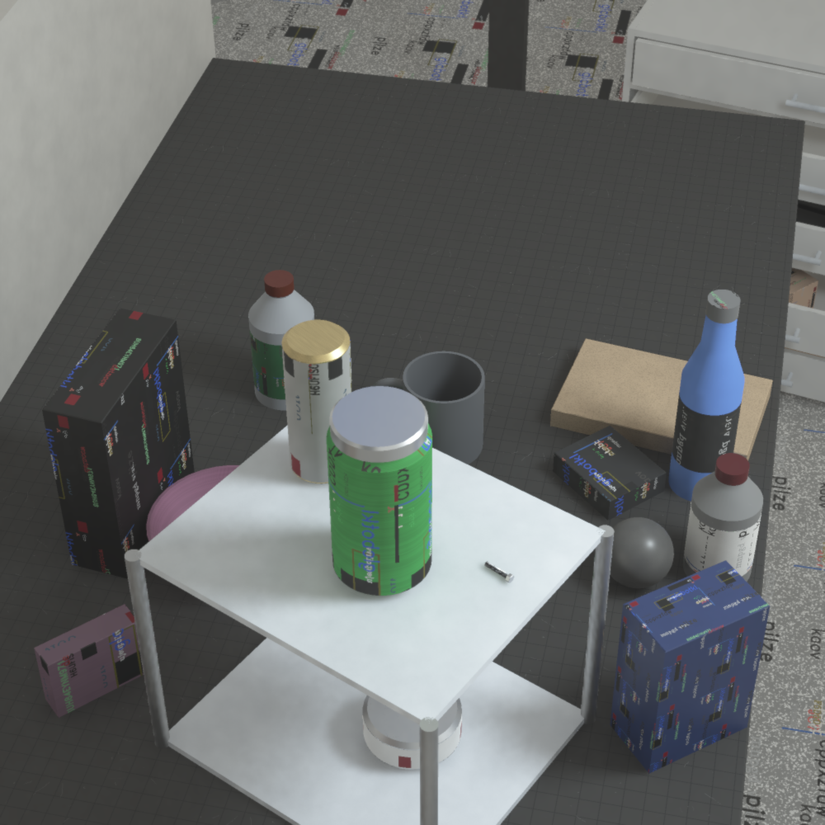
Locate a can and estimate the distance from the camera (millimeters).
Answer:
[313,391], 1338 millimeters

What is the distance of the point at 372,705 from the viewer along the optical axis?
4.832 feet

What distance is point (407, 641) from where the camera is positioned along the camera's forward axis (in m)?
1.28

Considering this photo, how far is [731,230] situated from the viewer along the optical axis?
2.08 metres

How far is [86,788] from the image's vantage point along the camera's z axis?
1.46m

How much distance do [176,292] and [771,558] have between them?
4.344ft

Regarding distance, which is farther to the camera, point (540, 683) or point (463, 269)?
point (463, 269)

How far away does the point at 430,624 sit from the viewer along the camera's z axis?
1290 mm

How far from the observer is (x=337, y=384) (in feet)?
4.39

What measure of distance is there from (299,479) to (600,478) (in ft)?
1.34

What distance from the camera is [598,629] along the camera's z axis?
4.687ft

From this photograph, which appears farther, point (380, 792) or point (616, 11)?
point (616, 11)

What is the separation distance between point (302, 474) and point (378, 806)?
286 mm

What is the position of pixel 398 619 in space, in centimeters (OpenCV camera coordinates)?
(-1.0, 15.5, 129.4)

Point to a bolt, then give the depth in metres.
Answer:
(500, 572), 1.324 metres

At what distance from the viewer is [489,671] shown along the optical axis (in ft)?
5.08

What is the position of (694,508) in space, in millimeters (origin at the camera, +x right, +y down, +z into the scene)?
(260, 89, 1591)

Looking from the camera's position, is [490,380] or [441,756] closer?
[441,756]

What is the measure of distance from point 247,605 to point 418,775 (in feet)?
0.85
